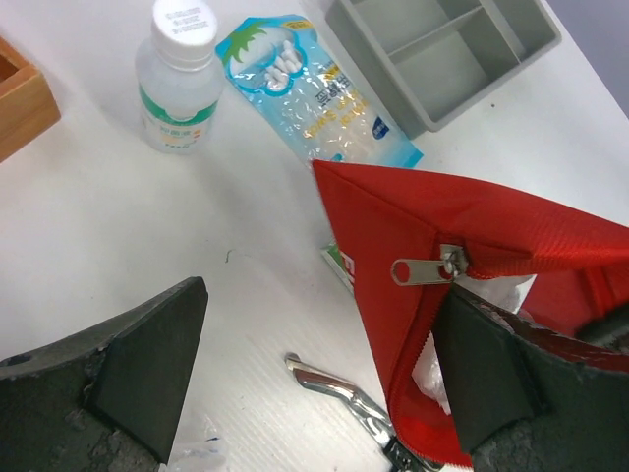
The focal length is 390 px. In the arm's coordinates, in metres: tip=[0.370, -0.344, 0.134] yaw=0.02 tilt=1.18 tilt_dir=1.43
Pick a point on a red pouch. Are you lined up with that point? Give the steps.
Red pouch: pixel (389, 215)
Going straight down, the gripper lands at: (253, 309)
Gap right in the picture ≈ 0.015 m
Gap up in the picture ≈ 0.020 m
Picture right, in the arm's axes = (cos(yaw), sin(yaw)) = (cos(0.02), sin(0.02)) = (1.000, 0.020)
Picture up, in the arm's axes = (-sin(yaw), cos(yaw)) = (-0.020, 1.000)
Move = gap right * picture right + gap up * picture up = 0.015 * (1.000, 0.020) + 0.020 * (-0.020, 1.000) = (0.015, 0.020) m
Goal = tip + move = (0.370, -0.344) + (0.015, 0.020) = (0.385, -0.324) m
Distance to move = sqrt(0.015^2 + 0.020^2) = 0.025 m
Lined up (within 0.02 m)? 0.025 >= 0.02, so no
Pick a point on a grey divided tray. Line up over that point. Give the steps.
Grey divided tray: pixel (430, 56)
Going straight down, the gripper lands at: (253, 309)
Gap right in the picture ≈ 0.161 m
Gap up in the picture ≈ 0.243 m
Picture right, in the arm's axes = (cos(yaw), sin(yaw)) = (cos(0.02), sin(0.02)) = (1.000, 0.020)
Picture up, in the arm's axes = (-sin(yaw), cos(yaw)) = (-0.020, 1.000)
Move = gap right * picture right + gap up * picture up = 0.161 * (1.000, 0.020) + 0.243 * (-0.020, 1.000) = (0.156, 0.246) m
Goal = tip + move = (0.370, -0.344) + (0.156, 0.246) = (0.526, -0.098) m
Distance to move = sqrt(0.156^2 + 0.246^2) = 0.291 m
Already lined up (within 0.02 m)? 0.291 >= 0.02, so no
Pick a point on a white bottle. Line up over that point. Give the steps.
White bottle: pixel (178, 68)
Going straight down, the gripper lands at: (253, 309)
Gap right in the picture ≈ -0.059 m
Gap up in the picture ≈ 0.106 m
Picture right, in the arm's axes = (cos(yaw), sin(yaw)) = (cos(0.02), sin(0.02)) = (1.000, 0.020)
Picture up, in the arm's axes = (-sin(yaw), cos(yaw)) = (-0.020, 1.000)
Move = gap right * picture right + gap up * picture up = -0.059 * (1.000, 0.020) + 0.106 * (-0.020, 1.000) = (-0.061, 0.105) m
Goal = tip + move = (0.370, -0.344) + (-0.061, 0.105) = (0.309, -0.239) m
Distance to move = sqrt((-0.061)^2 + 0.105^2) = 0.121 m
Already lined up (within 0.02 m)? 0.121 >= 0.02, so no
